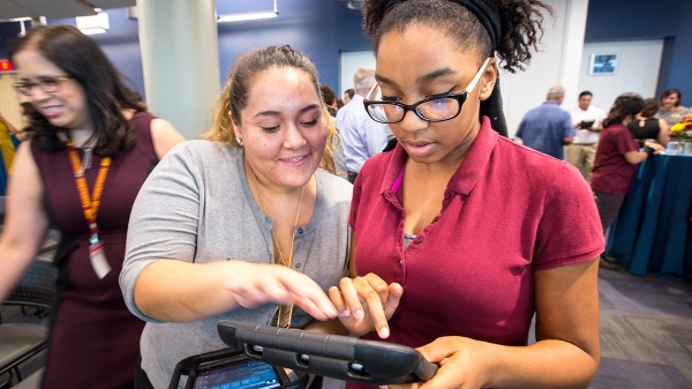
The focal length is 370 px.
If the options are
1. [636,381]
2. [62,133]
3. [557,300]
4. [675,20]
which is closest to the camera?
[557,300]

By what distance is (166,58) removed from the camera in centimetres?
294

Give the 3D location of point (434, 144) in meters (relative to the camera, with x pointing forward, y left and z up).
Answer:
(0.73, -0.17, 0.10)

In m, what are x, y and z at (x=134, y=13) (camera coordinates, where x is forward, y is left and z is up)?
(7.07, 4.01, 3.43)

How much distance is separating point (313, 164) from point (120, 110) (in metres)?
0.84

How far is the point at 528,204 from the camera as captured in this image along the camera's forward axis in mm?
689

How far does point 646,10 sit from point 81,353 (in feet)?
28.0

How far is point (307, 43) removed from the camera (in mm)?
7977

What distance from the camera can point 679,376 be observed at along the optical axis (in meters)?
2.18

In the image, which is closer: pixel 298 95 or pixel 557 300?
pixel 557 300

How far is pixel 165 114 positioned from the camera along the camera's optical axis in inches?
121

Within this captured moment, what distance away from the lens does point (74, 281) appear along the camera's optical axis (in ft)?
4.00

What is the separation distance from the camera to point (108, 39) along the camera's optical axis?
29.5ft

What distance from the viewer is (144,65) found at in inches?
119

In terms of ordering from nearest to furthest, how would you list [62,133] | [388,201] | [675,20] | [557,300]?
[557,300] < [388,201] < [62,133] < [675,20]

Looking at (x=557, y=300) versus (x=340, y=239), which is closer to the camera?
(x=557, y=300)

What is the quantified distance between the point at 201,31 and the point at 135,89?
5.45 ft

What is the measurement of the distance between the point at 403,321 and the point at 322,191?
46 cm

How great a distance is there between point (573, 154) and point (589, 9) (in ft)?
8.95

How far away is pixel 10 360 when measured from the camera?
144 cm

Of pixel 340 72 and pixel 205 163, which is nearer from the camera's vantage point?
pixel 205 163

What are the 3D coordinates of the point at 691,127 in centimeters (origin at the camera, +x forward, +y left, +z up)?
(348, -322, 62)

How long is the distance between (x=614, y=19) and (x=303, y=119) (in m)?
7.67
